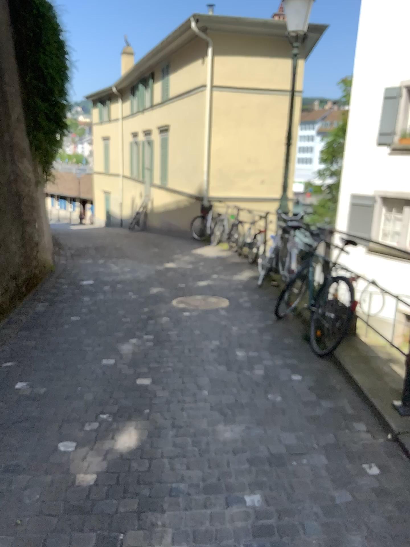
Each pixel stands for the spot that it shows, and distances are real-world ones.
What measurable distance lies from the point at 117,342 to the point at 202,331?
849 mm

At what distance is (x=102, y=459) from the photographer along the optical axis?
239 centimetres

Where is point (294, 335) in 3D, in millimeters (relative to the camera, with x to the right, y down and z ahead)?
(854, 611, 4441)

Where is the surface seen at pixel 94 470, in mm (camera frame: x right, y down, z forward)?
(-558, 988, 2303)

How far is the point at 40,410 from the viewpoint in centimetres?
293

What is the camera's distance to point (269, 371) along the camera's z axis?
3.54 meters

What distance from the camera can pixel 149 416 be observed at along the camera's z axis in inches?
112

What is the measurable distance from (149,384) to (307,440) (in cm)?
123

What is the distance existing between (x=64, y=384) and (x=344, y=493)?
80.4 inches

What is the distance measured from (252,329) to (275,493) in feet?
8.40

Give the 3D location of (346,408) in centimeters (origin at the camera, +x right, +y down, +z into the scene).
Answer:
(89, 86, 293)

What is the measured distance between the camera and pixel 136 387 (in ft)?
10.7

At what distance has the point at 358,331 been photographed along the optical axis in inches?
168

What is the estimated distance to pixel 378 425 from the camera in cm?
272

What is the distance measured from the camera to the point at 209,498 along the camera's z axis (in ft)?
6.88

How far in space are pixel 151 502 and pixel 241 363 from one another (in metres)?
1.75

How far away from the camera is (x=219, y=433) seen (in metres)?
2.64
